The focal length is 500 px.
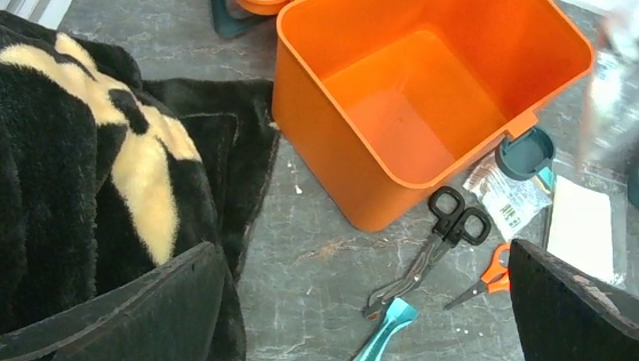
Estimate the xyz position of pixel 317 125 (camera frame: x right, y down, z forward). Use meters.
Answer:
(-0.001, -0.040, 0.361)

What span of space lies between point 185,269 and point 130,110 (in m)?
0.188

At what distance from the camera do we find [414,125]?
0.467 m

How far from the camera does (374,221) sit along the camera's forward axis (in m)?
0.384

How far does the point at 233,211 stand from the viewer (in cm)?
39.7

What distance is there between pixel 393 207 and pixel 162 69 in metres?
0.240

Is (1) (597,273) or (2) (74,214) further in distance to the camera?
(1) (597,273)

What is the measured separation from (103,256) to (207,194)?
4.25 inches

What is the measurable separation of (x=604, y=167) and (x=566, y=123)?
6.0cm

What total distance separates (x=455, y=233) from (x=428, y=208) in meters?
0.033

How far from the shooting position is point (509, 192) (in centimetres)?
44.4

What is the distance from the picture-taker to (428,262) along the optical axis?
0.417 meters

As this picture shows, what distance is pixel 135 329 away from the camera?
9.6cm

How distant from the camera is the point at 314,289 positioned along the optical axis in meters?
0.396

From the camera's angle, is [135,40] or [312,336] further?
[135,40]

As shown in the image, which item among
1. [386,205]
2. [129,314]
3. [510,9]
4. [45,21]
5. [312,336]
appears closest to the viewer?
[129,314]

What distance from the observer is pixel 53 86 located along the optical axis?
0.216 meters

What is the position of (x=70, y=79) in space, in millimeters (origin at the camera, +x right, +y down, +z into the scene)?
(-114, -46, 240)

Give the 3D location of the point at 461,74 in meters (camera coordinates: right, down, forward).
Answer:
(0.146, -0.108, 0.496)

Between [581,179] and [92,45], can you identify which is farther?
[581,179]

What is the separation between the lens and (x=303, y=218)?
0.416 metres

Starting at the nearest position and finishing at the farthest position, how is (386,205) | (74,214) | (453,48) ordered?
(74,214) → (386,205) → (453,48)

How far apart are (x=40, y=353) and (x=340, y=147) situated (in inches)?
11.22
